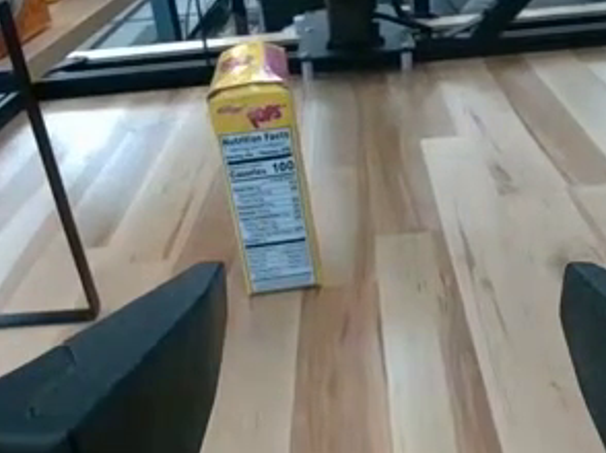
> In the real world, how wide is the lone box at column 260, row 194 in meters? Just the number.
0.041
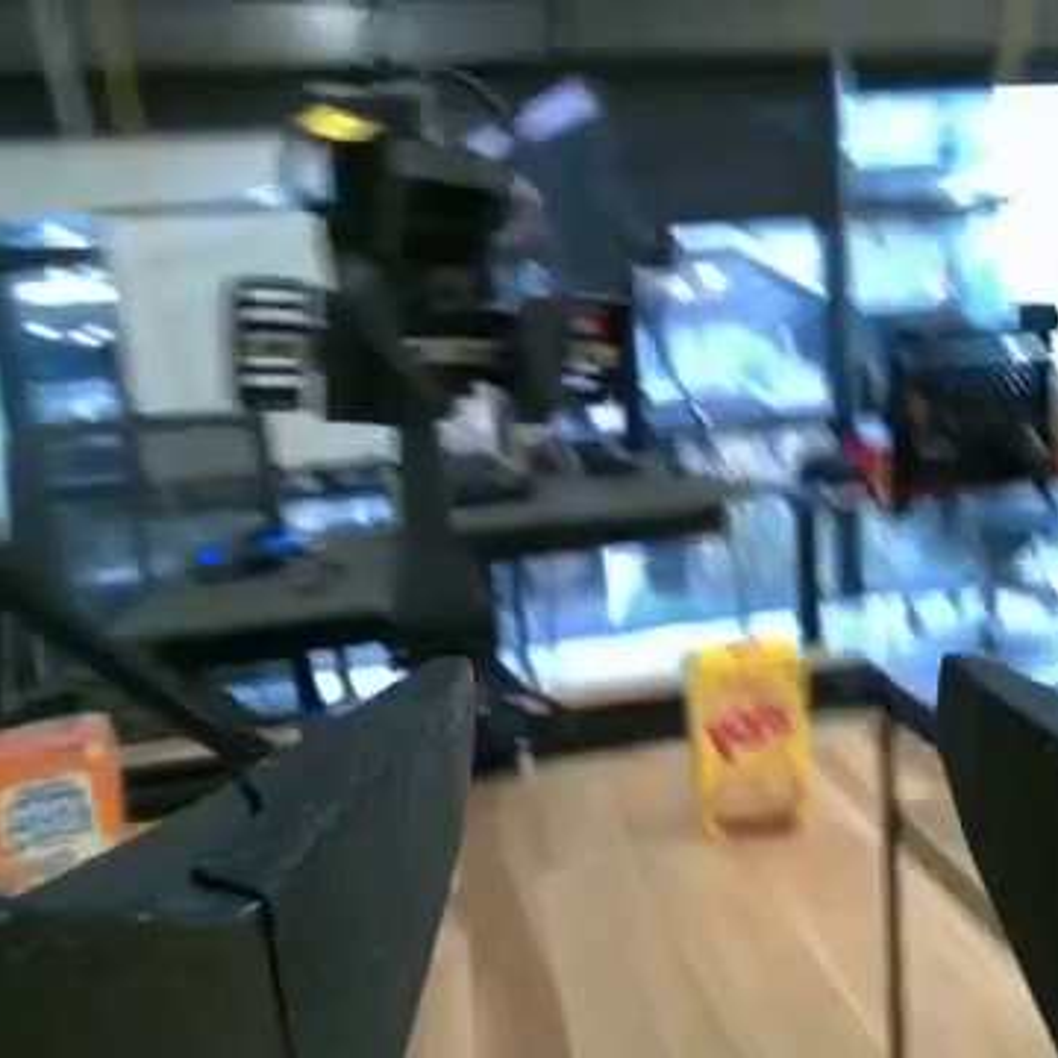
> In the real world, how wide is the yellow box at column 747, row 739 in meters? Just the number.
0.080
